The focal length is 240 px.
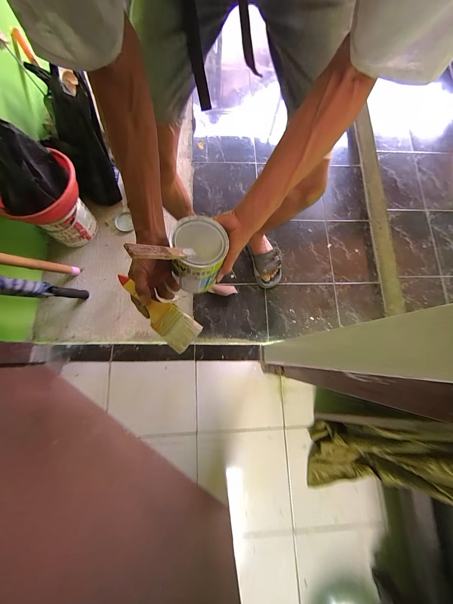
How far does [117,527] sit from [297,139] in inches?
39.74

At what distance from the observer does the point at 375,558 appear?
761mm

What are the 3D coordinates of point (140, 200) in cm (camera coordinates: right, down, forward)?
(-14.2, -16.8, 39.8)

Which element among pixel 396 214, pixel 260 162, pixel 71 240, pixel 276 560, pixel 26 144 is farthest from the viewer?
pixel 260 162

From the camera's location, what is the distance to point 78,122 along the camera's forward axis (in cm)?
85.5

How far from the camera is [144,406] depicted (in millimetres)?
838

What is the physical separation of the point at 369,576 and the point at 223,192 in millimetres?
1475

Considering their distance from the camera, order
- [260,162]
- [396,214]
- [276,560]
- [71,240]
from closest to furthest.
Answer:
[276,560] < [71,240] < [396,214] < [260,162]

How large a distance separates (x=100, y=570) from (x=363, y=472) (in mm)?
806

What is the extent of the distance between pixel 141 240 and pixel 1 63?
1.003 meters

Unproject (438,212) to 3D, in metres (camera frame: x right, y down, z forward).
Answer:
(0.912, -0.384, 1.029)

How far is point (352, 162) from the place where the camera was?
1174 millimetres

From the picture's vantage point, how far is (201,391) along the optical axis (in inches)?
34.16

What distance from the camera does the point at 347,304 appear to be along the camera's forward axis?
1001 mm

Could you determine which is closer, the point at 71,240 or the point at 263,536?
the point at 263,536

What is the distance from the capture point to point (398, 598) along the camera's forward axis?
671 millimetres

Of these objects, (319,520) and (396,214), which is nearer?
(319,520)

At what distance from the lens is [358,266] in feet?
3.472

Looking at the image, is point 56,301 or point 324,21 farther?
point 56,301

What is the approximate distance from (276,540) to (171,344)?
82.2 centimetres

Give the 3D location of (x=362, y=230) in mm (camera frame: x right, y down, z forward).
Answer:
(625, -326, 1102)

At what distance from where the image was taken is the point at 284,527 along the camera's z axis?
30.89 inches

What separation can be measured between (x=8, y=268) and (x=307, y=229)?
116.5 centimetres
